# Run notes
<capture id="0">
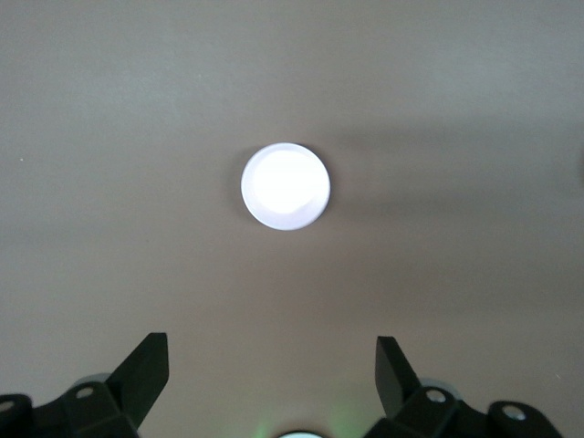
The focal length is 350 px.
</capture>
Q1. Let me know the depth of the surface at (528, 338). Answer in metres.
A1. 0.605

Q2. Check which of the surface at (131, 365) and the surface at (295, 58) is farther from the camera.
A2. surface at (295, 58)

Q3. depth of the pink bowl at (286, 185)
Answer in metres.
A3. 0.513

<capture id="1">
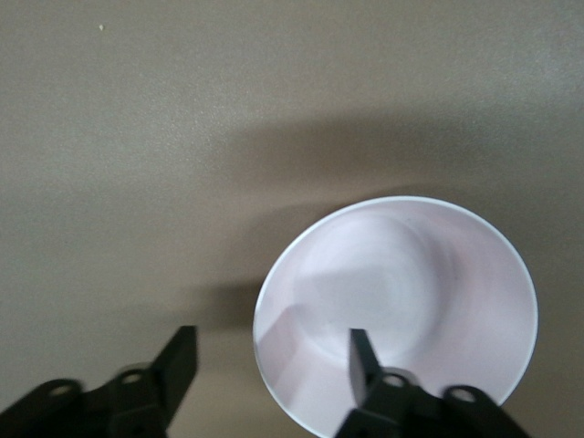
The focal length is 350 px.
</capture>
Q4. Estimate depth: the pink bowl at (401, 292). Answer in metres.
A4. 0.187

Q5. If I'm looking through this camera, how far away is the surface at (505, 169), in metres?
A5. 0.177

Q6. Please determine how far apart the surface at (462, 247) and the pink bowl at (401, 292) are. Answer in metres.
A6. 0.039

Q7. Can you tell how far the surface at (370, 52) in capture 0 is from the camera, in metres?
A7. 0.470

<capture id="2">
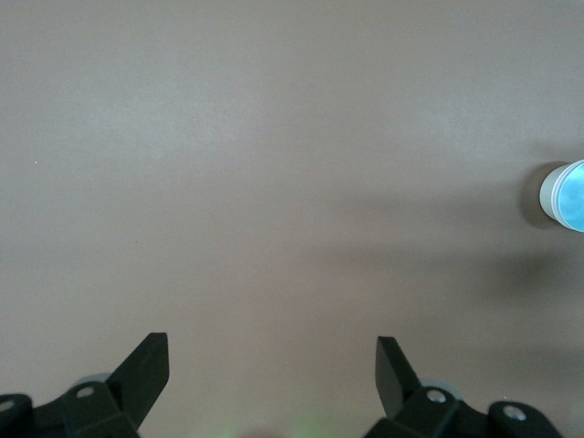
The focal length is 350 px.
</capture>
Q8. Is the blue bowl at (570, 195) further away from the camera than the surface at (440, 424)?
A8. Yes.

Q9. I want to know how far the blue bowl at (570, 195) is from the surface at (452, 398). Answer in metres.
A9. 0.613

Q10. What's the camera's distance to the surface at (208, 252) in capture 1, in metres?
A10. 0.186

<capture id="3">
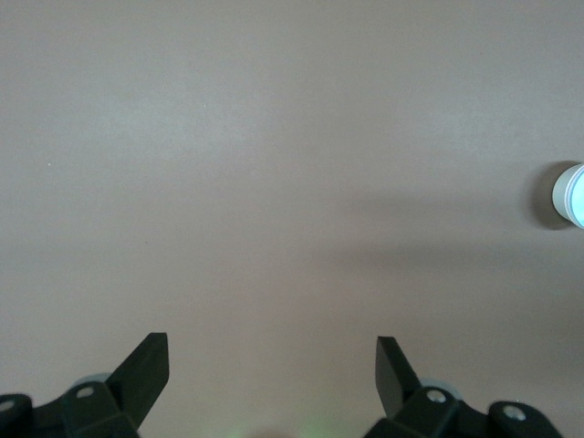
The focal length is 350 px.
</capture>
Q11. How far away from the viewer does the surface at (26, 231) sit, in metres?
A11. 0.613

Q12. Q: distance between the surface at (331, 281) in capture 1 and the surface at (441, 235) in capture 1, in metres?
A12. 0.060

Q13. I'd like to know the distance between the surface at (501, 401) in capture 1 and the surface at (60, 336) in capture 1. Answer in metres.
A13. 0.224

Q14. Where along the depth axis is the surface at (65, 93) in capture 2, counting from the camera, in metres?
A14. 0.567

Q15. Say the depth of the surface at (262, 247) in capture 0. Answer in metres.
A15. 0.547

